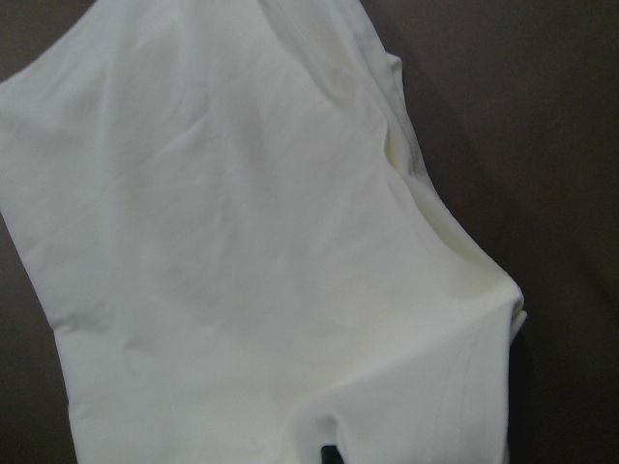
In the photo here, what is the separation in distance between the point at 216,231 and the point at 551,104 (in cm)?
21.7

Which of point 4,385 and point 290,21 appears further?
point 4,385

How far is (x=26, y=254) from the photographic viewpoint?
0.364m

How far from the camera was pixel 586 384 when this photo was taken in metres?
0.238

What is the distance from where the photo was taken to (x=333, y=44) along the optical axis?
27.5 centimetres

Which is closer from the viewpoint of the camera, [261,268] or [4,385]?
[261,268]

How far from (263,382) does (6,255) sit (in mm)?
251

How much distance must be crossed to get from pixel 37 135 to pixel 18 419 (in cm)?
23.8

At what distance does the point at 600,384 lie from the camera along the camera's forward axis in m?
0.237

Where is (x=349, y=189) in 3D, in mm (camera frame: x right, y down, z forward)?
(24, -25, 275)

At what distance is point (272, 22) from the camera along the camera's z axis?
11.21 inches

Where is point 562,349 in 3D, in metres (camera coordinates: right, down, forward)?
(0.137, 0.065, 0.242)

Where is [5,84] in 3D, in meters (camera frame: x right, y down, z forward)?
(-0.252, -0.121, 0.368)

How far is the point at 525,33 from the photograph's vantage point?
24.4 cm

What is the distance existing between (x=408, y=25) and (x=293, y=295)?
0.588 feet

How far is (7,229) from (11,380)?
128 millimetres

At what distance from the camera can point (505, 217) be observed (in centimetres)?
25.0

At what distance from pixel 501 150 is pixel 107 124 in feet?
0.896

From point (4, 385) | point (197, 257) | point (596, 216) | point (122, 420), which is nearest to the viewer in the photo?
point (596, 216)

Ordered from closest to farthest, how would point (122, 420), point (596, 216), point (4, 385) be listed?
point (596, 216)
point (122, 420)
point (4, 385)

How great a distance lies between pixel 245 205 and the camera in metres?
0.297

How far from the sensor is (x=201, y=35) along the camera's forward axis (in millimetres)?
303

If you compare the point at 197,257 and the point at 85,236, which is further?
the point at 85,236
